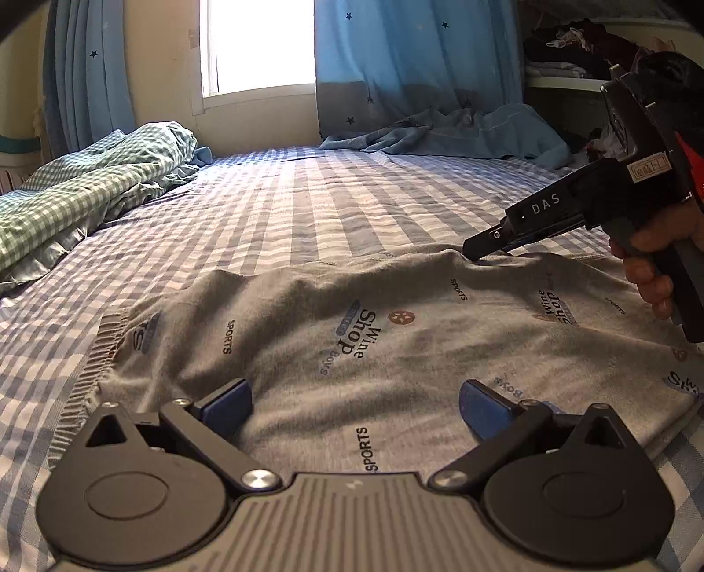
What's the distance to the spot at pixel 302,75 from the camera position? 112.2 centimetres.
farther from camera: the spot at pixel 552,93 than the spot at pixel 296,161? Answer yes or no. Yes.
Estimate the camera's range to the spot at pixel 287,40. 102.4 centimetres.
